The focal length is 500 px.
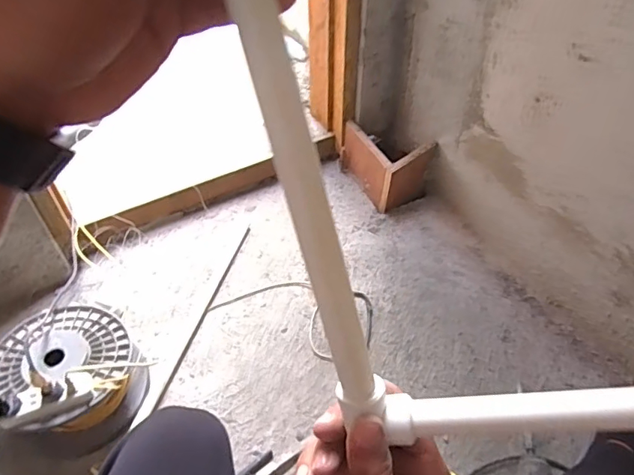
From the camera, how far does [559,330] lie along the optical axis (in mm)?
1105

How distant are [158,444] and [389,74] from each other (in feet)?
3.638

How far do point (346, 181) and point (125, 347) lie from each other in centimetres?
79.1

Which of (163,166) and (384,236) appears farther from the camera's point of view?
(163,166)

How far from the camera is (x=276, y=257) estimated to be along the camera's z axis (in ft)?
4.061

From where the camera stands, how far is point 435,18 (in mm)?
1162

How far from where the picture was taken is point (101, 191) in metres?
1.506

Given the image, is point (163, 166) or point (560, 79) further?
point (163, 166)

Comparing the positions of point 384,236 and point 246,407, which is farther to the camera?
point 384,236

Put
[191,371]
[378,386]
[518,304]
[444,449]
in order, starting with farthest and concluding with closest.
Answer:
[518,304]
[191,371]
[444,449]
[378,386]

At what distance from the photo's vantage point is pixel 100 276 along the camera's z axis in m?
1.192

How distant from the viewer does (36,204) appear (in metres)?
1.044

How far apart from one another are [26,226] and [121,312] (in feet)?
0.880

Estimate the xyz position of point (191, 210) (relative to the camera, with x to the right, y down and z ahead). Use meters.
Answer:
(-0.337, -0.073, 1.332)

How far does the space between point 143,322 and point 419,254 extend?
2.228 ft

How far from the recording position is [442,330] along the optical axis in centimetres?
108.8

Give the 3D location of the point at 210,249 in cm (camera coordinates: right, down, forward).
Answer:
(-26.9, 2.9, 125.9)

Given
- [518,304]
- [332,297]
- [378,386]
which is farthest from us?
[518,304]

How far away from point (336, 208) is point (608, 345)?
0.716m

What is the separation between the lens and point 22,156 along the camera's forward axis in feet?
0.641

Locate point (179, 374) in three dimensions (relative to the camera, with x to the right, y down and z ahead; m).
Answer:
(-0.282, 0.281, 1.020)

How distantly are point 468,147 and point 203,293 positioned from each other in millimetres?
732

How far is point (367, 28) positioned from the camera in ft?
3.969
